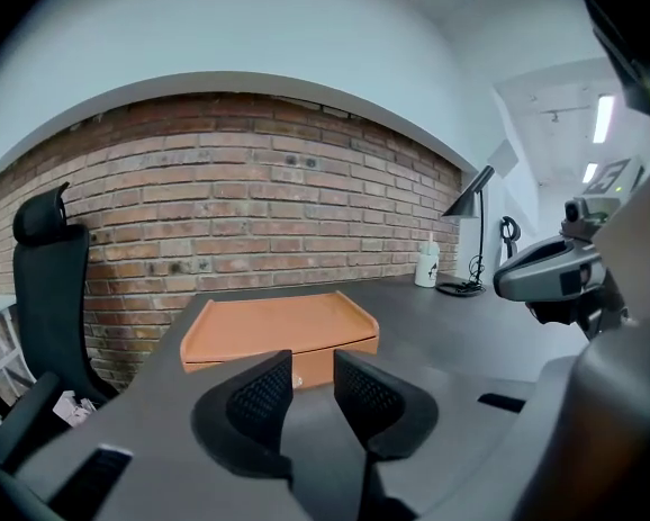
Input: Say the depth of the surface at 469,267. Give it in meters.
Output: approx. 0.946 m
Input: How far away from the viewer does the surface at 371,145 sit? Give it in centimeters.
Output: approx. 65.8 cm
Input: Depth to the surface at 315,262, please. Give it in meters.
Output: approx. 0.638 m
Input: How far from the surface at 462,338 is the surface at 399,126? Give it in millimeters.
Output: approx. 816 mm
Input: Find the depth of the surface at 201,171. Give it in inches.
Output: approx. 17.3 in
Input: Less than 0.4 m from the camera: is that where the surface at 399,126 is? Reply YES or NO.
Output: NO
